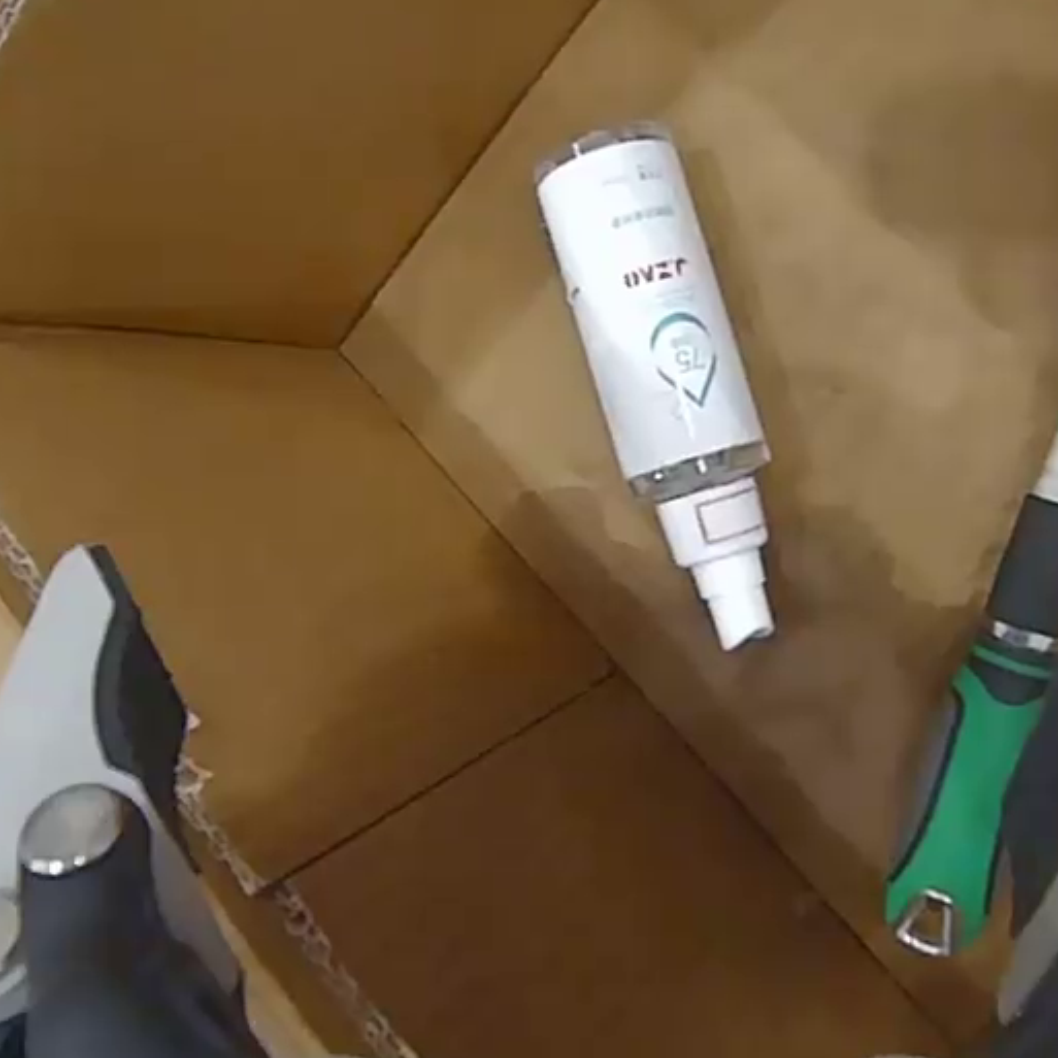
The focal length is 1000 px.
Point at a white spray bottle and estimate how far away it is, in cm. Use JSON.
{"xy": [665, 361], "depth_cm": 24.8}
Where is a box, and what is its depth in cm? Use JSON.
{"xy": [240, 36], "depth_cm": 20.8}
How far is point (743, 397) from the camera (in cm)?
25.2
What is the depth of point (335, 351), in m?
0.325
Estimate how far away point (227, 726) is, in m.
0.186
